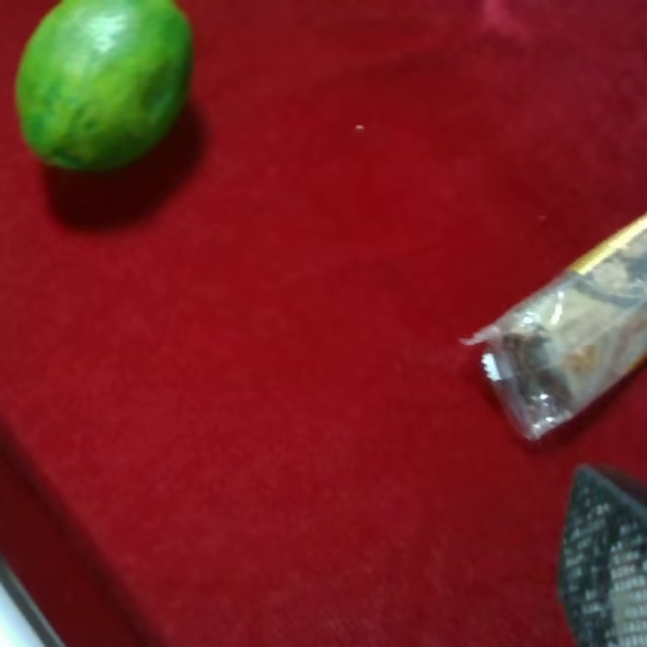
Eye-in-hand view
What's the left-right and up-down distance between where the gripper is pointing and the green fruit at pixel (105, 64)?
4.0 centimetres to the left; 4.4 centimetres up.
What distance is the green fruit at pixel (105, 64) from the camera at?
Roughly 31.8 centimetres.
